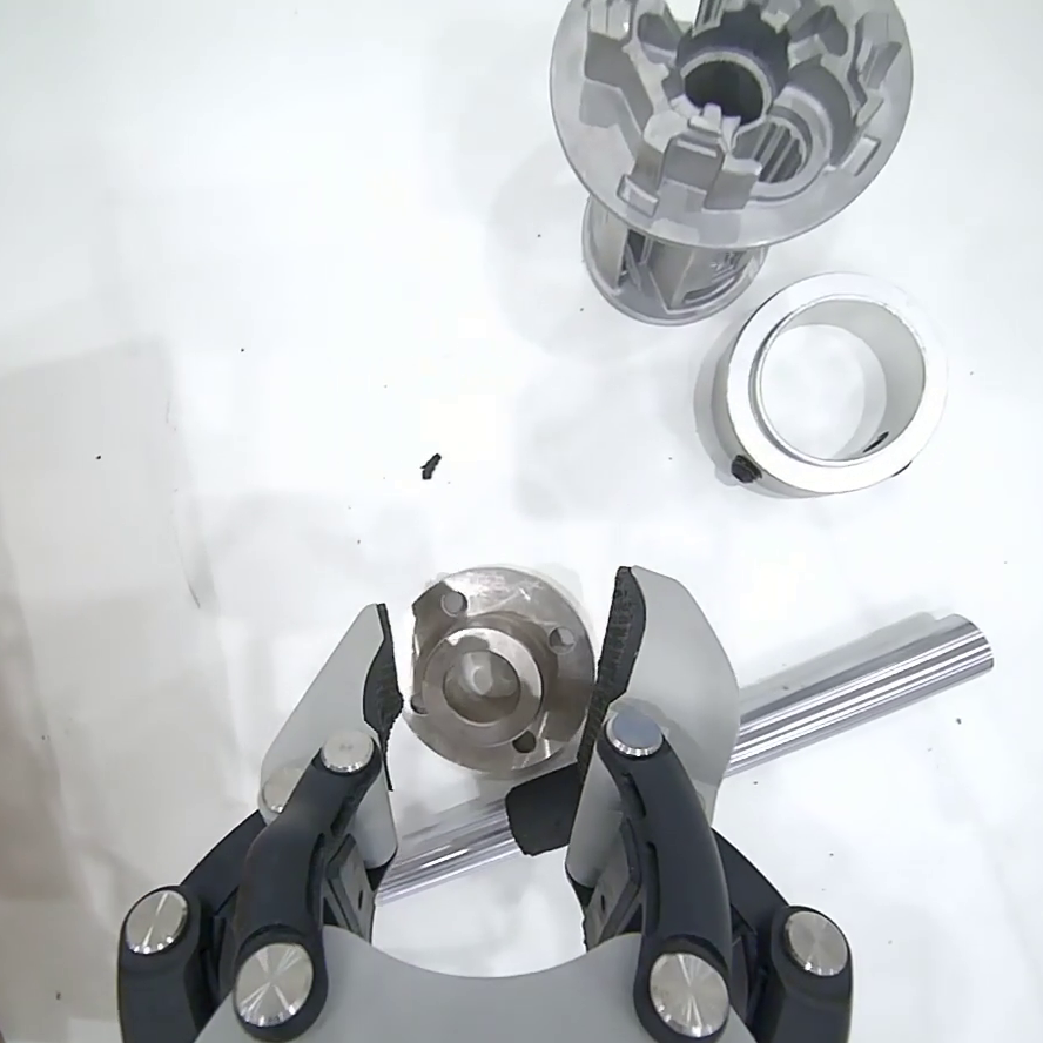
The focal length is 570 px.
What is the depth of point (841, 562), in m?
0.144
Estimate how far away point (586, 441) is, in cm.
14.9
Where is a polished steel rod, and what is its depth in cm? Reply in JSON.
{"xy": [922, 657], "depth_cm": 13.4}
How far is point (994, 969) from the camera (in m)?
0.150
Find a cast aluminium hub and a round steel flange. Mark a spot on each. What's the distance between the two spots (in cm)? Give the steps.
Cast aluminium hub: at (713, 140), depth ≈ 8.0 cm
Round steel flange: at (504, 665), depth ≈ 15.1 cm
Offset across the image ≈ 9.3 cm
Depth offset = 15.1 - 8.0 = 7.1 cm
Total distance = √(offset across the image² + depth offset²) = √(9.3² + 7.1²) = 11.7 cm
